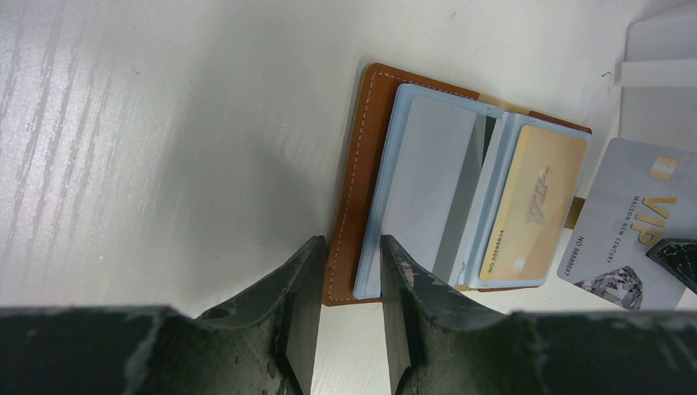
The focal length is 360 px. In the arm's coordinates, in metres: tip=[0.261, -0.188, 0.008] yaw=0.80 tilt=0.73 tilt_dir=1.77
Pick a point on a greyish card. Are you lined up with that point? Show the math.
Greyish card: at (639, 209)
Where the gripper would land, going straight down: (349, 243)
Error right in the picture: about 0.140 m
Error up in the picture: about 0.004 m
Picture right, in the arm's axes = (cos(yaw), sin(yaw)) = (cos(0.80), sin(0.80)) = (0.697, 0.717)
Picture up, in the arm's axes = (-sin(yaw), cos(yaw)) = (-0.717, 0.697)
Move = error right * picture right + error up * picture up = 0.140 * (0.697, 0.717) + 0.004 * (-0.717, 0.697) = (0.095, 0.103) m
Goal = tip + move = (0.261, -0.188) + (0.095, 0.103) = (0.356, -0.085) m
Length of the move = sqrt(0.095^2 + 0.103^2) = 0.140 m
Lined up (within 0.02 m)? 0.140 >= 0.02, so no
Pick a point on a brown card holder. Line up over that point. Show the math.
Brown card holder: at (383, 77)
Where the gripper would land, going straight down: (349, 243)
Error right in the picture: about 0.013 m
Error up in the picture: about 0.066 m
Picture right, in the arm's axes = (cos(yaw), sin(yaw)) = (cos(0.80), sin(0.80)) = (0.697, 0.717)
Picture up, in the arm's axes = (-sin(yaw), cos(yaw)) = (-0.717, 0.697)
Move = error right * picture right + error up * picture up = 0.013 * (0.697, 0.717) + 0.066 * (-0.717, 0.697) = (-0.038, 0.055) m
Goal = tip + move = (0.261, -0.188) + (-0.038, 0.055) = (0.223, -0.133) m
Length of the move = sqrt((-0.038)^2 + 0.055^2) = 0.067 m
Lined up before moving (within 0.02 m)? 0.067 >= 0.02, so no
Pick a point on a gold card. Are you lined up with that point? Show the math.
Gold card: at (550, 151)
Where the gripper would land, going straight down: (349, 243)
Error right in the picture: about 0.109 m
Error up in the picture: about 0.030 m
Picture right, in the arm's axes = (cos(yaw), sin(yaw)) = (cos(0.80), sin(0.80)) = (0.697, 0.717)
Picture up, in the arm's axes = (-sin(yaw), cos(yaw)) = (-0.717, 0.697)
Move = error right * picture right + error up * picture up = 0.109 * (0.697, 0.717) + 0.030 * (-0.717, 0.697) = (0.054, 0.099) m
Goal = tip + move = (0.261, -0.188) + (0.054, 0.099) = (0.315, -0.089) m
Length of the move = sqrt(0.054^2 + 0.099^2) = 0.113 m
Lined up (within 0.02 m)? 0.113 >= 0.02, so no
